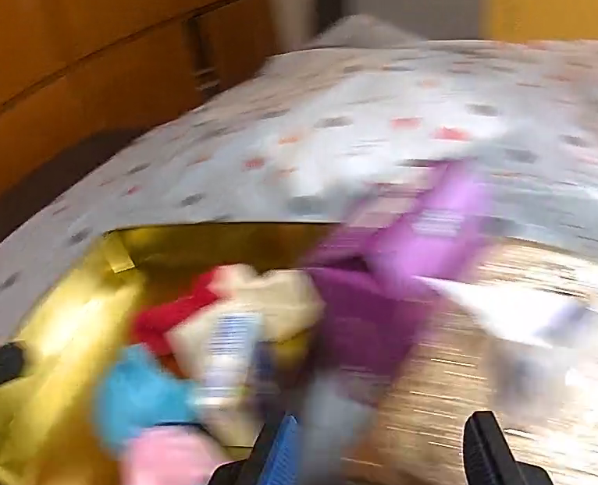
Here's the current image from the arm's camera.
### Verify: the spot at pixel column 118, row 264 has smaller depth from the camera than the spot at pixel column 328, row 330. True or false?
False.

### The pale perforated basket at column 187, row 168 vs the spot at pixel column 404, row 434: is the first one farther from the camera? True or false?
I can't spot any pale perforated basket.

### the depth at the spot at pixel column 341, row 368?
Looks like 0.291 meters.

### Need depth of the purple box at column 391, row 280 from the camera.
Maybe 0.223 meters.

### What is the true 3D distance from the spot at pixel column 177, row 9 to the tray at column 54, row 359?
Around 1.220 meters, point to point.

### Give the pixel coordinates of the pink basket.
I don't see a pink basket.

